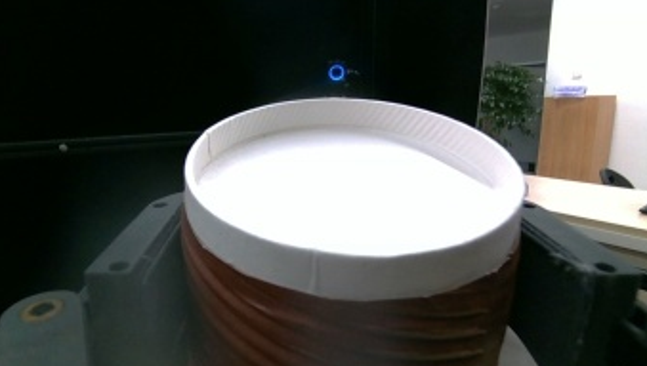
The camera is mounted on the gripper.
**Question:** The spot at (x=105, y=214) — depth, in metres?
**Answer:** 1.114 metres

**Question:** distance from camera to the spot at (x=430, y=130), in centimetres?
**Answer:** 10.3 centimetres

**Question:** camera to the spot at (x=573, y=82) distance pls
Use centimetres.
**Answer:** 412.7 centimetres

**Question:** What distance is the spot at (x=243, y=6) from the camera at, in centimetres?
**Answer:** 126.5 centimetres

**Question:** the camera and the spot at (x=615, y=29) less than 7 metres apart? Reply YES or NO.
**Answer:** YES

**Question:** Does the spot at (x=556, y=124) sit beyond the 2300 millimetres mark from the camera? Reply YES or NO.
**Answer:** YES

